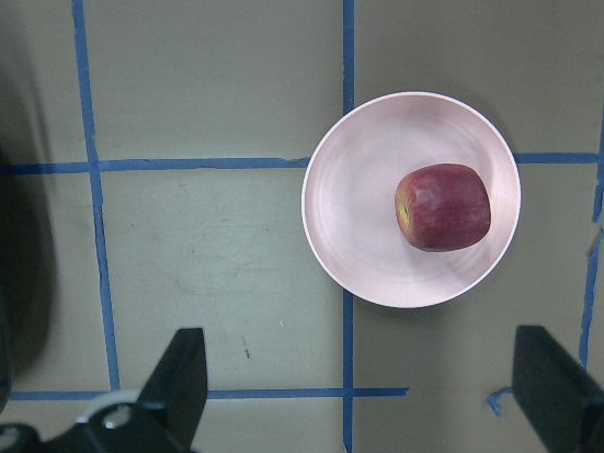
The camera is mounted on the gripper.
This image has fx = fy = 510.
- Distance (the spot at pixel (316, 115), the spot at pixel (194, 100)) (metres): 0.11
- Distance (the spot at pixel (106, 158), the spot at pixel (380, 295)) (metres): 0.29
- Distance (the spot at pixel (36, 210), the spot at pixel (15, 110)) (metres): 0.09
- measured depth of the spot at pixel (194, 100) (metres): 0.47
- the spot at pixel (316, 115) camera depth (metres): 0.47
